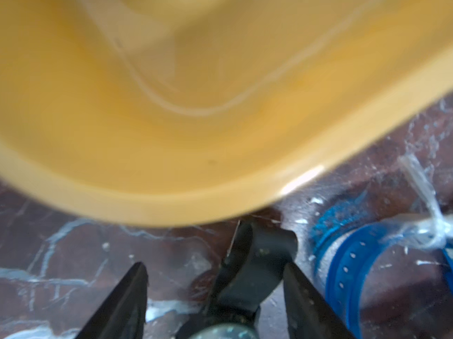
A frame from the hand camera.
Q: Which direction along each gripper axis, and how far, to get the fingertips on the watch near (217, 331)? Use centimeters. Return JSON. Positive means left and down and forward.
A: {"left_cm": 0.0, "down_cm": 1.8, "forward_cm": -1.0}
